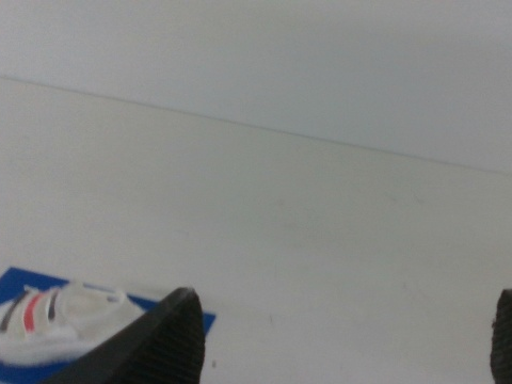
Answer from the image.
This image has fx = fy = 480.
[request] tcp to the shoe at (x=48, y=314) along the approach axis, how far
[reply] about 20 centimetres
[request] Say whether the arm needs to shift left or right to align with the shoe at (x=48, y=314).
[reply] left
